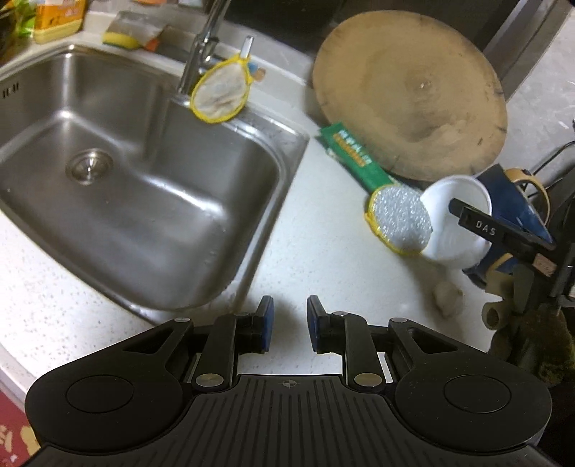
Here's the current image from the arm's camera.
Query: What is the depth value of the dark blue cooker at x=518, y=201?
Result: About 0.322 m.
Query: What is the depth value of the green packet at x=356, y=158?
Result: About 0.415 m.
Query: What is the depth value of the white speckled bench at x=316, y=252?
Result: About 0.288 m.
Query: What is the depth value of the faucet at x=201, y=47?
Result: About 0.344 m.
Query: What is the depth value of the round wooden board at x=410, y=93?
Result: About 0.396 m.
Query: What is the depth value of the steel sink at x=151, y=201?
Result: About 0.469 m.
